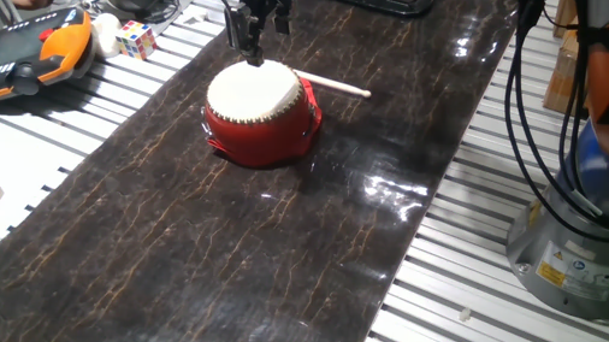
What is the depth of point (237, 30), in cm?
74.4
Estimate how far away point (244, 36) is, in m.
0.751
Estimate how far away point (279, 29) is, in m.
0.868
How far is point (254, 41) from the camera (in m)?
0.777
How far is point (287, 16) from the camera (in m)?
0.841
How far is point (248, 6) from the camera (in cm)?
74.5
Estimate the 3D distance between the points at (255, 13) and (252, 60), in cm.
6.9
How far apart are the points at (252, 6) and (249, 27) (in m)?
0.033
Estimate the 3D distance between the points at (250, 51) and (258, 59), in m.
0.021
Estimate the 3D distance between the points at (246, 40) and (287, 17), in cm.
11.2
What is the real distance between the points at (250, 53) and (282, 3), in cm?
8.9
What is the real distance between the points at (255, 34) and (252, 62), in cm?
4.3
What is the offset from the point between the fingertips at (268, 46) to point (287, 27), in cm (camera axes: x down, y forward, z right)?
-3.3, 1.4, 2.6
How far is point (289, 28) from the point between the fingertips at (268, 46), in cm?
4.6
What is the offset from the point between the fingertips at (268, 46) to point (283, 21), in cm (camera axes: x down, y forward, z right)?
-4.1, 0.8, 2.1
